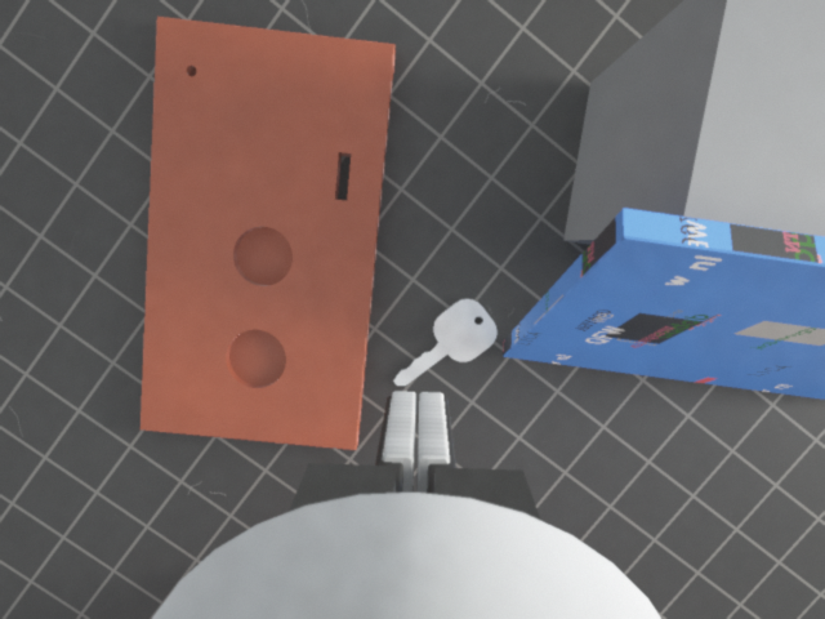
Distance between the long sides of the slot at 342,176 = 0.005 m
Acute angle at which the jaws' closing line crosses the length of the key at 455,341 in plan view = 39 degrees
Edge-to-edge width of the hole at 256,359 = 0.026 m
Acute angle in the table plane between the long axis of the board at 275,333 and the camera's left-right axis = 84 degrees
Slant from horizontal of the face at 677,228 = 27 degrees
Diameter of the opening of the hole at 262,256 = 0.025 m
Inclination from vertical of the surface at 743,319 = 27 degrees
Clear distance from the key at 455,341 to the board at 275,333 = 0.014 m
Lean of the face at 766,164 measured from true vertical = 90 degrees
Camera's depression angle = 83 degrees
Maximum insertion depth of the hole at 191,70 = 0.005 m
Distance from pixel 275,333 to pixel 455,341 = 0.079 m
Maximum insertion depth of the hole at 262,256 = 0.006 m
